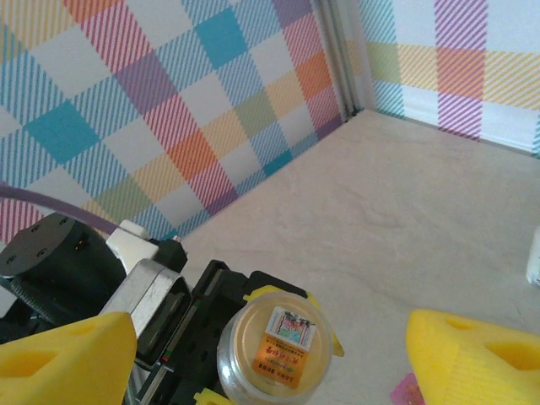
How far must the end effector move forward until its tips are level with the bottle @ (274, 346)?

~33 millimetres

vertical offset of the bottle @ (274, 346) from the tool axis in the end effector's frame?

down by 46 millimetres

